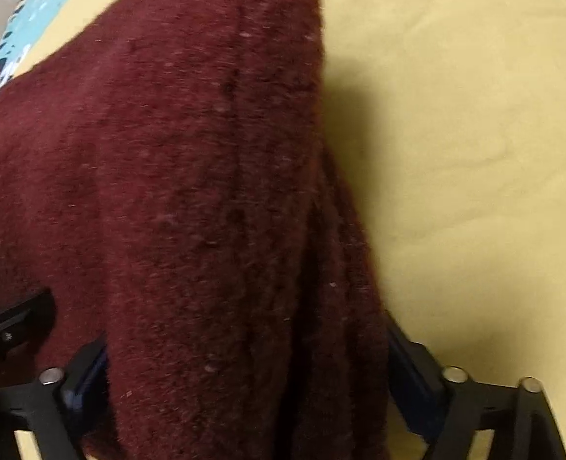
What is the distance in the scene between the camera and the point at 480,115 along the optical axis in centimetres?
10.0

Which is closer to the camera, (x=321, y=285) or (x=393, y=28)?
(x=321, y=285)

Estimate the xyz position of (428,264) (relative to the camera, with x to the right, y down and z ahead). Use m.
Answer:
(0.054, 0.013, 0.102)

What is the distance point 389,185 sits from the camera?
0.110 m

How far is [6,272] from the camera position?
0.112m

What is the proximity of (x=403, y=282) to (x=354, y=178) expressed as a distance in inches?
1.71

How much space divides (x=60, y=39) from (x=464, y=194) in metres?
0.440

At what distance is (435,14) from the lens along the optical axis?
4.32 inches

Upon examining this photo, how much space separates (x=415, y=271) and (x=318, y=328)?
48mm

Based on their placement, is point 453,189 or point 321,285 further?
point 453,189

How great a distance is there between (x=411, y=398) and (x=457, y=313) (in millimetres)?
40

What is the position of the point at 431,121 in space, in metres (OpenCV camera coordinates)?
(0.061, -0.043, 0.107)

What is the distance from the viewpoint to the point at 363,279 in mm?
94

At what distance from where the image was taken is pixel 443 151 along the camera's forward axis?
0.342ft

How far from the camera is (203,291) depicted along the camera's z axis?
0.195 ft

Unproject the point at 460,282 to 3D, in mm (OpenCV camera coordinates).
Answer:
(66, 19, 97)

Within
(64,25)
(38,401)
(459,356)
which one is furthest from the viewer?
(64,25)

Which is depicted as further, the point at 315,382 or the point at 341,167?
the point at 341,167

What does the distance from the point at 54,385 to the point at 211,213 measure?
65 millimetres

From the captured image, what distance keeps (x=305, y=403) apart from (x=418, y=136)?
103 mm

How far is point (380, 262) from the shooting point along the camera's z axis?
0.108m

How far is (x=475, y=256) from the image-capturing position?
0.096m

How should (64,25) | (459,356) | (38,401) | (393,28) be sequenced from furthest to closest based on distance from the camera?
(64,25), (393,28), (459,356), (38,401)
